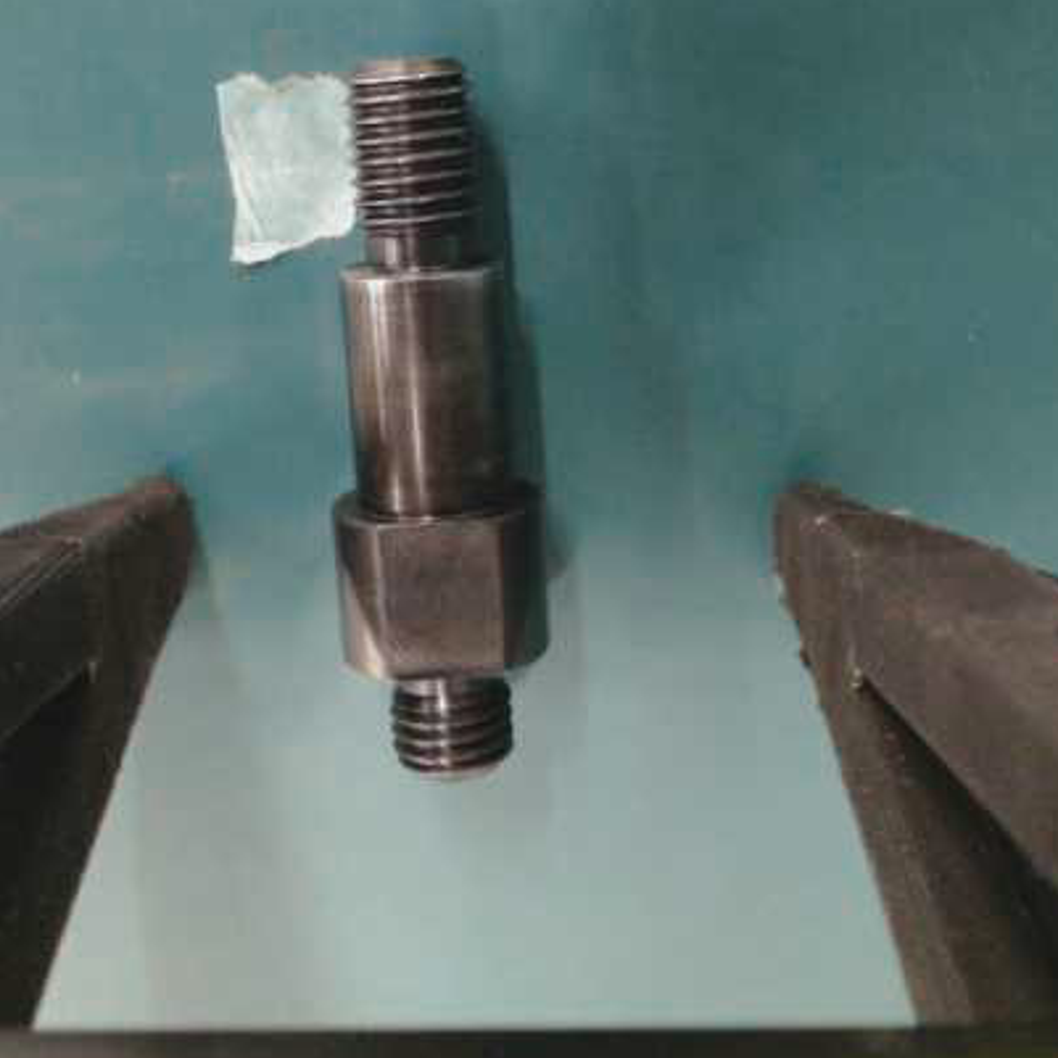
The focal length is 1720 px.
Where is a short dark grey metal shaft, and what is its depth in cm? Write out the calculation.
Location: (436, 531)
Endpoints: (403, 62), (454, 775)
Size in the image = √((454 − 403)² + (775 − 62)²) = 715 px
Real size ≈ 6.6 cm
Distance = focal length × real size / size in the image = 1720 × 6.6 / 715 = 15.9 cm
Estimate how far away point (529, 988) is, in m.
0.184
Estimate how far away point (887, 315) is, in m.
0.163
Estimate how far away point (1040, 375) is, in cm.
16.6
